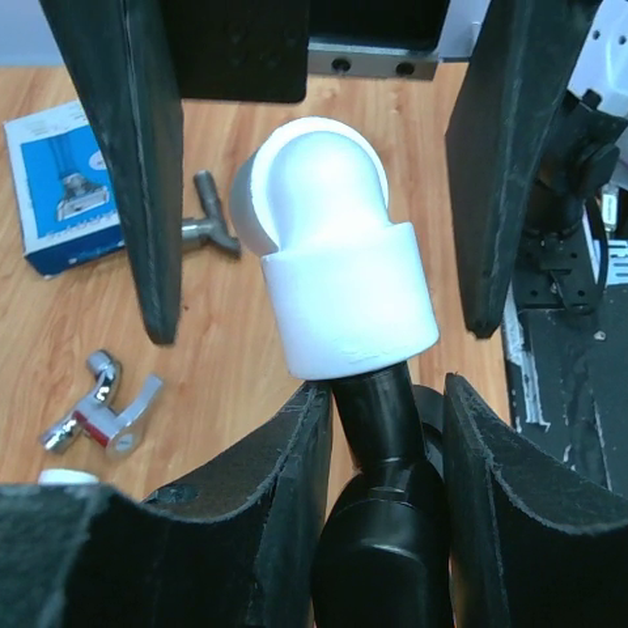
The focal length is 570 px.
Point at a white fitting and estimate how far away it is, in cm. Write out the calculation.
Location: (308, 196)
Opposite edges: (285, 124), (376, 368)
Span in the image = sqrt((376 - 285)^2 + (368 - 124)^2) = 260 px
Actual span: about 5.8 cm
Distance from the camera = focal length * actual span / span in the image = 570 * 5.8 / 260 = 12.7 cm
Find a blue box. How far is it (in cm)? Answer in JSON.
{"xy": [62, 177], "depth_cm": 53.0}
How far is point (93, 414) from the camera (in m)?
0.417
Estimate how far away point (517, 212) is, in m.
0.133
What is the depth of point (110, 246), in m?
0.503
